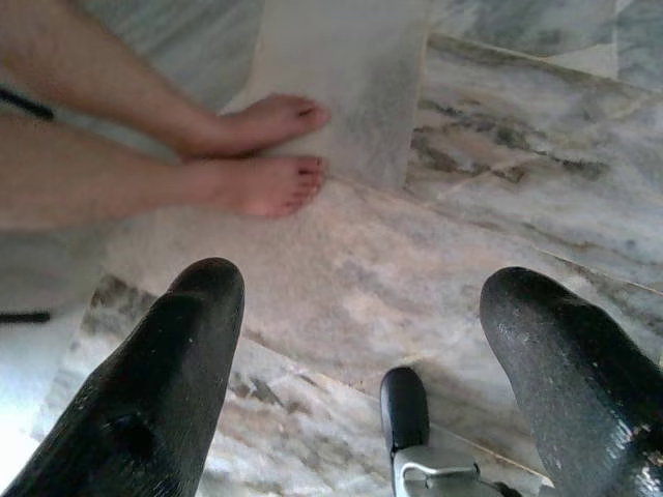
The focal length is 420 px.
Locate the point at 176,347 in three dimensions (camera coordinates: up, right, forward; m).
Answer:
(-0.015, -0.025, 0.065)

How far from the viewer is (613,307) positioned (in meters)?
0.621

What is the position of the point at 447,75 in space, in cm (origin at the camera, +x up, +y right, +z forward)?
(29.6, 19.2, 71.8)

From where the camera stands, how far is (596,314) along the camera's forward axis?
0.245 feet

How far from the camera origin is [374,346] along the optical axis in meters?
0.654

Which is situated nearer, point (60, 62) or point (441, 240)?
point (60, 62)

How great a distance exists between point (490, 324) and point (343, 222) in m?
0.601

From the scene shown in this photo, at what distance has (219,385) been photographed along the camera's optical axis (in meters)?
0.084

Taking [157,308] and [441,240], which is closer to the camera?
[157,308]

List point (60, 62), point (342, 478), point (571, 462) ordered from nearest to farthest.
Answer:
point (571, 462) → point (60, 62) → point (342, 478)

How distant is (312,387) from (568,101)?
2.027 feet

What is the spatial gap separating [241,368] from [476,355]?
0.365 meters

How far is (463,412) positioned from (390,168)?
39.7 cm

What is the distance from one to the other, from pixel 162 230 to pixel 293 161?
26.5 cm

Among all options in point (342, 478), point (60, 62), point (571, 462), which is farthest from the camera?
point (342, 478)

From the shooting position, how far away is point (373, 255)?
2.225 feet

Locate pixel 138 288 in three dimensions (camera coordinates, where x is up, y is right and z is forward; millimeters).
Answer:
(-69, -339, 727)

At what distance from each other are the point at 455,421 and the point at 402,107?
0.510 metres

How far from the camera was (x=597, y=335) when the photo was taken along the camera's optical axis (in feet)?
0.225

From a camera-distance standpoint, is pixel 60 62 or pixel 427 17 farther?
pixel 427 17

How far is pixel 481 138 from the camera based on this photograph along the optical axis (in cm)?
69.0

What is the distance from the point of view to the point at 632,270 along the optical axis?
2.058 feet

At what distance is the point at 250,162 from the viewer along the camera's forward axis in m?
0.677
